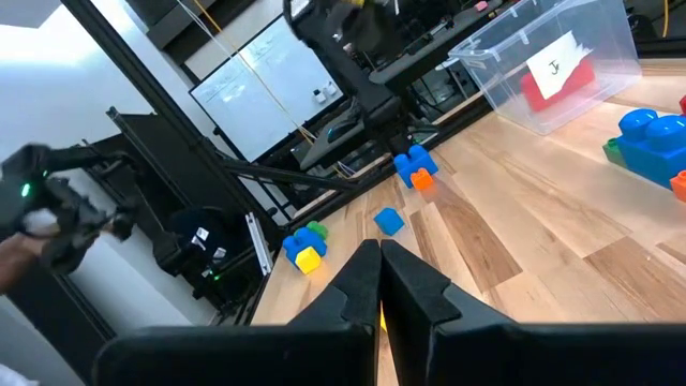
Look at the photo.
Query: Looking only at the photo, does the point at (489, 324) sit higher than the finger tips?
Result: No.
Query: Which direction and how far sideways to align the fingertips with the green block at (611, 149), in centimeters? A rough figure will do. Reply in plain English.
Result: The off-center distance of the green block at (611, 149) from the gripper centerline is 26 centimeters to the right.
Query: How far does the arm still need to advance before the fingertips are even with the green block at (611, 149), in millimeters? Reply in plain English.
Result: The gripper's remaining advance to be level with the green block at (611, 149) is 250 millimeters.
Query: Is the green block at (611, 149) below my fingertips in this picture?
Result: No.
